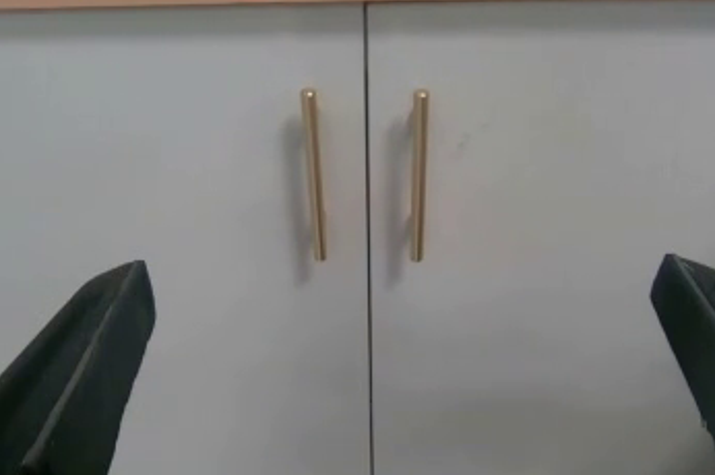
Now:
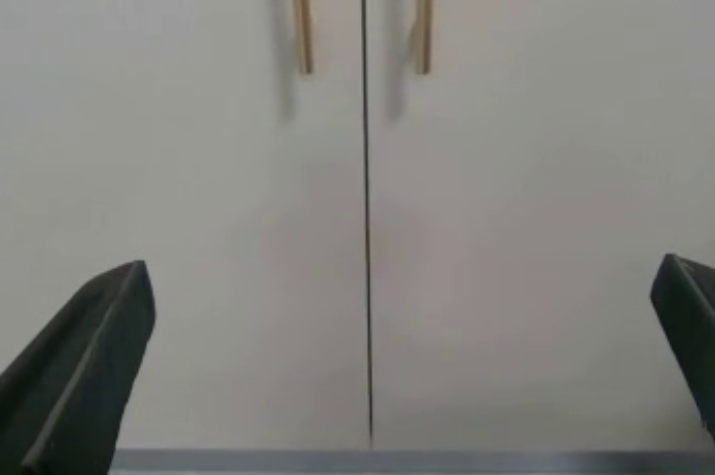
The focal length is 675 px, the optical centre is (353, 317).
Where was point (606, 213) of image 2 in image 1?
[572, 349]
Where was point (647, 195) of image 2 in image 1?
[607, 336]
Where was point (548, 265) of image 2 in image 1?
[524, 387]
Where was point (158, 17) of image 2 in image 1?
[195, 209]
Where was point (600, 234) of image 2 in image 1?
[567, 364]
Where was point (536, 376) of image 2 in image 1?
[515, 469]
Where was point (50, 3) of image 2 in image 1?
[106, 198]
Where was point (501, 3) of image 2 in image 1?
[480, 201]
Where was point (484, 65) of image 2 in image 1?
[467, 244]
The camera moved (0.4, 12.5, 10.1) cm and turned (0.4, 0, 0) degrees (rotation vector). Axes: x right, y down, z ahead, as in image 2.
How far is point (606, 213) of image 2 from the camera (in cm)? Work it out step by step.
Same point in image 1: (572, 349)
Lens distortion: small
Without the rotation = (572, 349) rotated by (-0.4, 0, 0) degrees = (572, 354)
Shift in y = 354 - 213 = 141 px
Pixels from centre = 354 - 317 = 37 px
Depth = (focal length × move down - pixels from centre × move ahead) / shift = (675 × 12.5 - 37 × 10.1) / 141 = (8437.5 - 373.7) / 141 = 8063.8 / 141 = 57.2 cm
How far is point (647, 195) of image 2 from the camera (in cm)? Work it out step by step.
Same point in image 1: (607, 336)
Lens distortion: small
Without the rotation = (607, 336) rotated by (-0.4, 0, 0) degrees = (607, 341)
Shift in y = 341 - 195 = 146 px
Pixels from centre = 341 - 317 = 24 px
Depth = (focal length × move down - pixels from centre × move ahead) / shift = (675 × 12.5 - 24 × 10.1) / 146 = (8437.5 - 242.4) / 146 = 8195.1 / 146 = 56.1 cm
